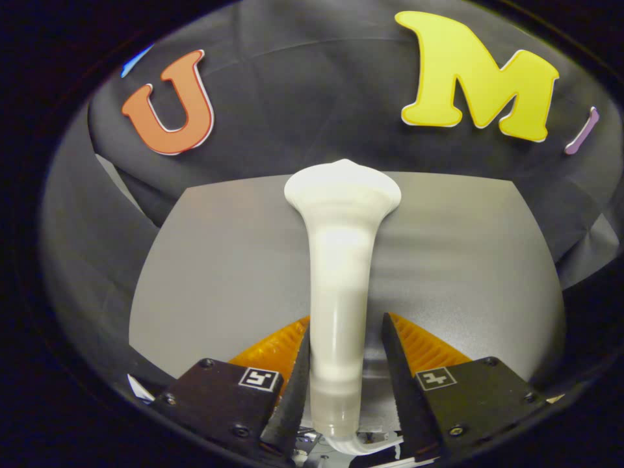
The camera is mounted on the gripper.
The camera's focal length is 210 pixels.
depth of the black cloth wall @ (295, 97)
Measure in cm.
27.9

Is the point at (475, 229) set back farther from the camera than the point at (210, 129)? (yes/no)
no

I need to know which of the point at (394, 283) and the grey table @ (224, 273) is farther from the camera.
grey table @ (224, 273)

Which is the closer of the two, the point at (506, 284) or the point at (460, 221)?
point at (506, 284)

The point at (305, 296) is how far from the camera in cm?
14.4

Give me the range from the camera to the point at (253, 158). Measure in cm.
41.0

